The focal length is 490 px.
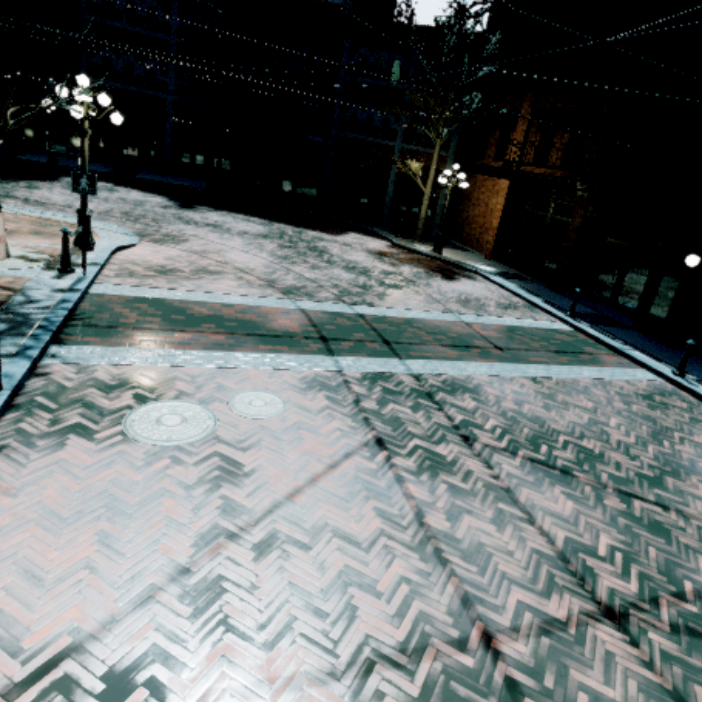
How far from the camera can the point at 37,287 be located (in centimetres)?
930

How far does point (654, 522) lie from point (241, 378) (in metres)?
5.84

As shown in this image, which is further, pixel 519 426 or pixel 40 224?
pixel 40 224

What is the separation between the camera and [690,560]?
5.16m

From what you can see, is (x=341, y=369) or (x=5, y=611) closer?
(x=5, y=611)

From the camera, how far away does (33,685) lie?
3.37m

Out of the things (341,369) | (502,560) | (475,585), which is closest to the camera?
(475,585)

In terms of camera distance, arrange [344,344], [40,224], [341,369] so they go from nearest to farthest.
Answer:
[341,369] → [344,344] → [40,224]

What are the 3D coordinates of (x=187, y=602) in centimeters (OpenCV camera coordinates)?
(-122, 191, 402)

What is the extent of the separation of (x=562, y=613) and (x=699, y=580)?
6.07 feet

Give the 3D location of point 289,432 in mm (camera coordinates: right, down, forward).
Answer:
(-739, 1018, 6404)

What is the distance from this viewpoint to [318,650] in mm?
3770

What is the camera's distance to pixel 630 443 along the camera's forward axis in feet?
24.6

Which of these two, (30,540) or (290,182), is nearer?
(30,540)

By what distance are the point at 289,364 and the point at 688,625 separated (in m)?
6.11

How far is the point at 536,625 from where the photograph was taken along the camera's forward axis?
13.7 feet

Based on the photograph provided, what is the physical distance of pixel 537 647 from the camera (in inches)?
157

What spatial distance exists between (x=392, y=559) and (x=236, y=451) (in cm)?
223

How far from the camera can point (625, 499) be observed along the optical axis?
6.07m

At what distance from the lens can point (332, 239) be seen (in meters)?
20.1

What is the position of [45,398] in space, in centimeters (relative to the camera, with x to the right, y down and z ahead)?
(-359, 55, 634)

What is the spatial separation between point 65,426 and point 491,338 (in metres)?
8.53

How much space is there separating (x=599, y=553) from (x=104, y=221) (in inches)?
634
